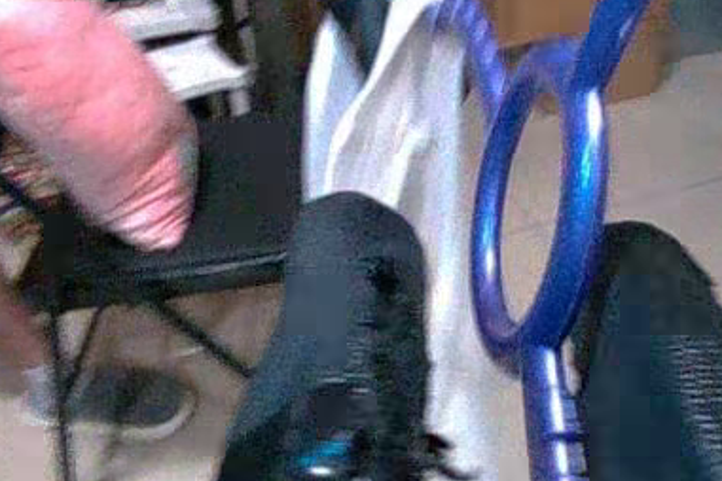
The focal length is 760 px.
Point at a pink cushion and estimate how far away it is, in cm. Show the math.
Position in the image: (35, 50)
Edge pixels: (31, 147), (135, 47)
Size in pixels = √((135 − 31)² + (147 − 47)²) = 144 px
Real size ≈ 15.8 cm
Depth = focal length × real size / size in pixels = 760 × 15.8 / 144 = 83.4 cm
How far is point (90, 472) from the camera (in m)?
1.02
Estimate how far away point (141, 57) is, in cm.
89.2
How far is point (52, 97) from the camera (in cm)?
80.1
